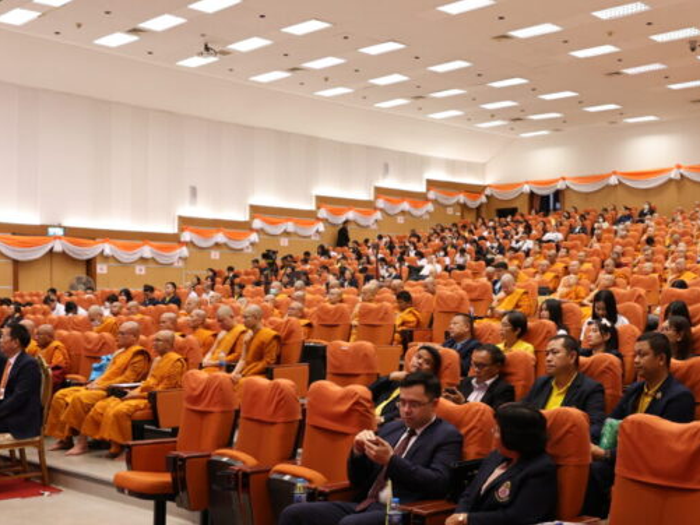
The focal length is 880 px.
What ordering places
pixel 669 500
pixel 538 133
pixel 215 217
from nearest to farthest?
pixel 669 500, pixel 215 217, pixel 538 133

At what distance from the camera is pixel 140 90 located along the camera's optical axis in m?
20.7

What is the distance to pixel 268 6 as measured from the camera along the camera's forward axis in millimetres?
14769

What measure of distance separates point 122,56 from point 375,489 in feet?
55.8

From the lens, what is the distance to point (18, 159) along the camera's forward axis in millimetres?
19570

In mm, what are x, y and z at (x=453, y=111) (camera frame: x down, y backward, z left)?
(-4001, -23529, -2777)

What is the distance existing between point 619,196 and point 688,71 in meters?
7.20

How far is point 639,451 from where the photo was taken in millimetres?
3062

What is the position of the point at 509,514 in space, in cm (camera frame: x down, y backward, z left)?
(92, -313, -58)

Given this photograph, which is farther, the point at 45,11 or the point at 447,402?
the point at 45,11

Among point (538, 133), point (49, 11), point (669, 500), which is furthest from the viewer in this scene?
point (538, 133)

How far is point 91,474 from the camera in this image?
659 centimetres

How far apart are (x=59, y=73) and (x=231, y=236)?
5366 millimetres

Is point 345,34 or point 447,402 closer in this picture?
point 447,402

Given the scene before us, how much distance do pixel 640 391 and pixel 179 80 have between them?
18.0 metres

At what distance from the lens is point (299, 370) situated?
734 centimetres

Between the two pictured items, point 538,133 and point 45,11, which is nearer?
point 45,11

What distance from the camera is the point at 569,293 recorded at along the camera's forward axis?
973cm

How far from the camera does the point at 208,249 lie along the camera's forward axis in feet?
72.5

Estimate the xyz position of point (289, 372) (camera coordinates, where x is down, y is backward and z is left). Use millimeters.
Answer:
(907, -7289, 483)

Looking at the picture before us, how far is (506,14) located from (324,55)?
439cm

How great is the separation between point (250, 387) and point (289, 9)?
36.4 feet

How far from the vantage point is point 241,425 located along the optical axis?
4.90m
